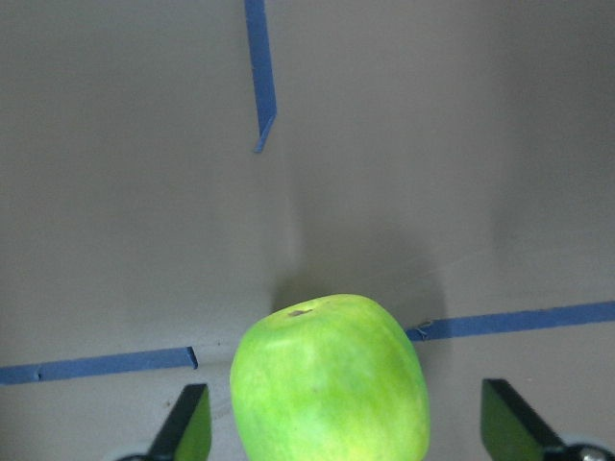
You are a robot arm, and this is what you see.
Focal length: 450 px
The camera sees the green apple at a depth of seventeen centimetres.
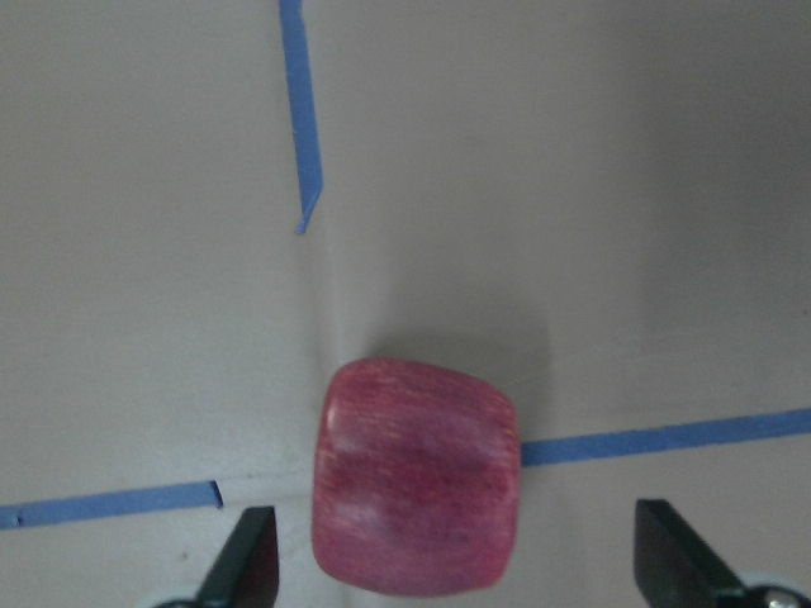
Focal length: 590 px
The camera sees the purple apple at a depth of eighteen centimetres.
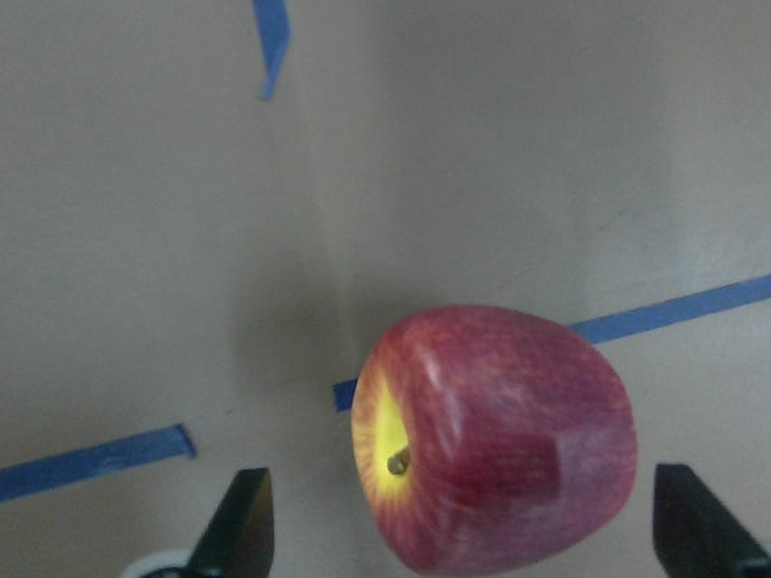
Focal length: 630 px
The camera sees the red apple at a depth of fifteen centimetres.
